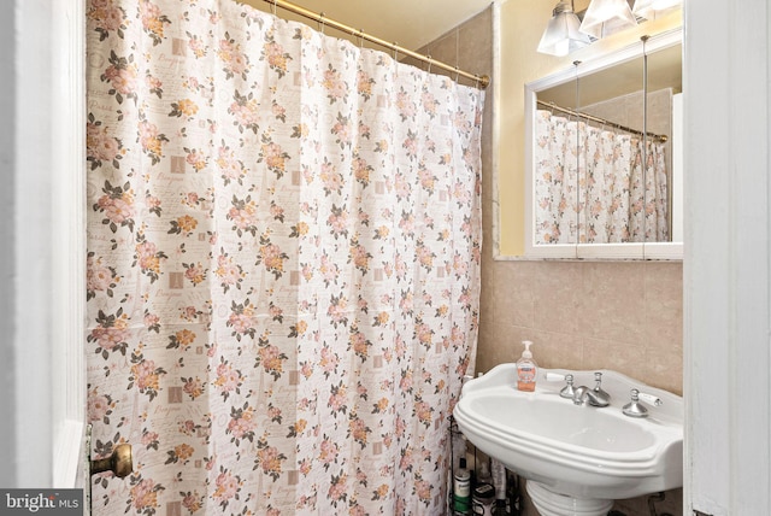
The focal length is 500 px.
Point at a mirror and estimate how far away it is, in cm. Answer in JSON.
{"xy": [607, 157], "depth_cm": 162.5}
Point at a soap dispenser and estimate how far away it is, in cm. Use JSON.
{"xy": [527, 369], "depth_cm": 173.2}
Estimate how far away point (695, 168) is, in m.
0.735
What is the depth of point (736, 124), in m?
0.697
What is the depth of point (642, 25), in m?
1.535
